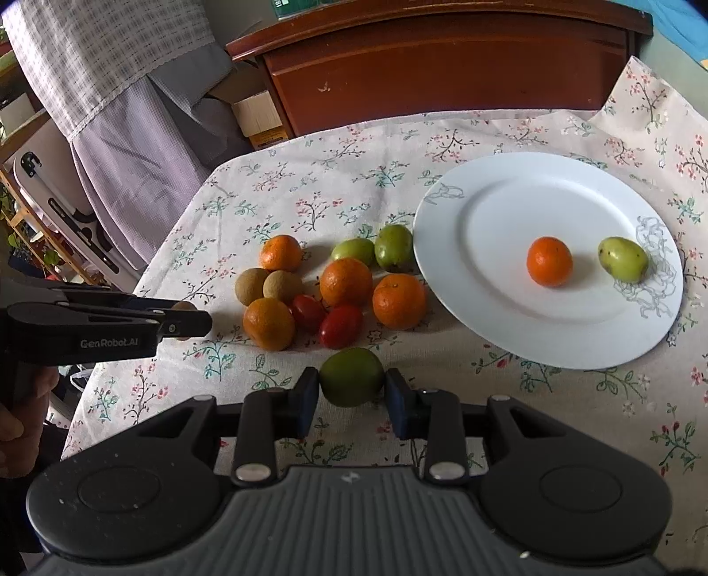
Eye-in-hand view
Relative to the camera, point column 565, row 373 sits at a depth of 146 millimeters.
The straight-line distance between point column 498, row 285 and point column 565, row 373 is 68 millimeters.
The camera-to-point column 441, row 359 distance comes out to 174 millimeters.
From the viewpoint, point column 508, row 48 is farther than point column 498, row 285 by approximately 56 millimeters.
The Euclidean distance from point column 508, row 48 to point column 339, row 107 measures 212 millimeters.
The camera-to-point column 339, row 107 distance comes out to 349 millimeters.
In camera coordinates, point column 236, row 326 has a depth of 234 millimeters.
